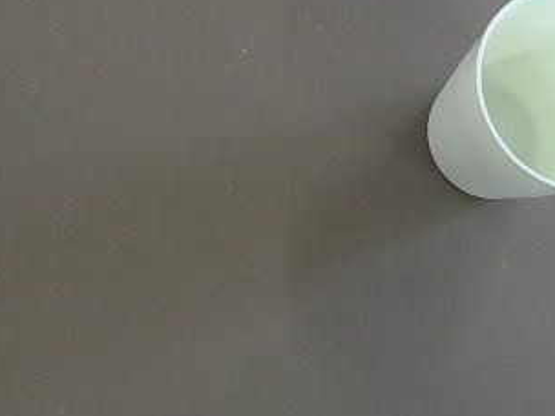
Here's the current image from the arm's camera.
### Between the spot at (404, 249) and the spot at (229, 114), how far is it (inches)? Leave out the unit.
3.7

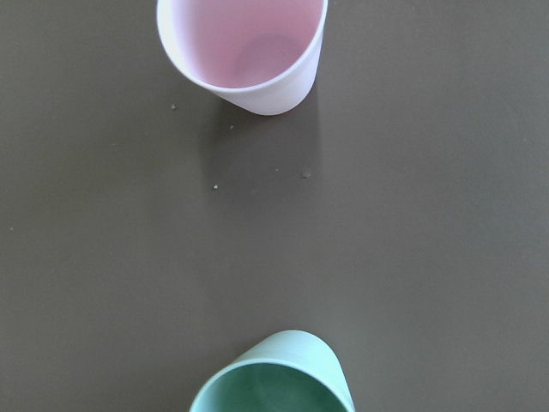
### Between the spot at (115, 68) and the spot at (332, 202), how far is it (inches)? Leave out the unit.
6.8

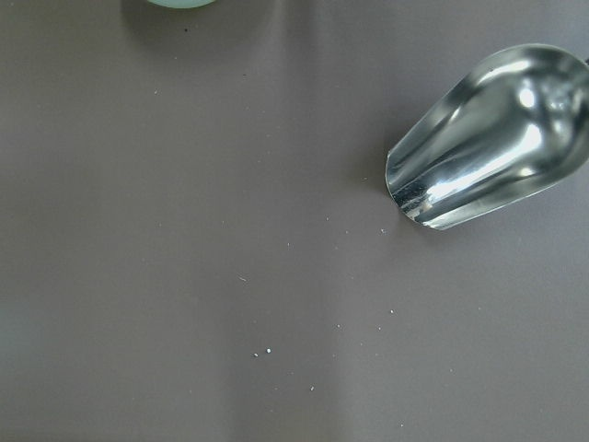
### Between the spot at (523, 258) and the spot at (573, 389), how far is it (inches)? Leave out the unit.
4.0

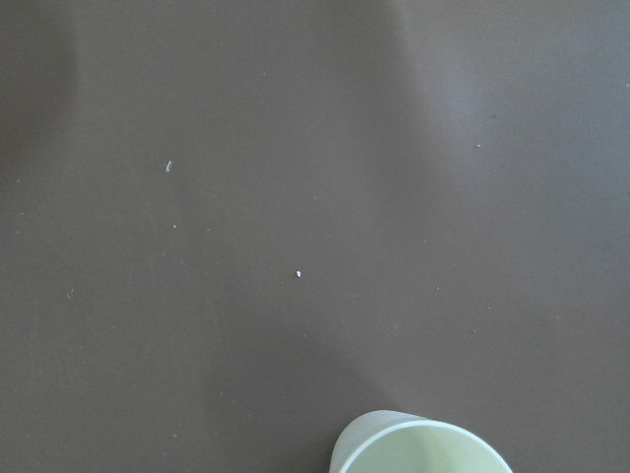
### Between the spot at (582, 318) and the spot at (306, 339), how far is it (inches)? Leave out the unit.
6.5

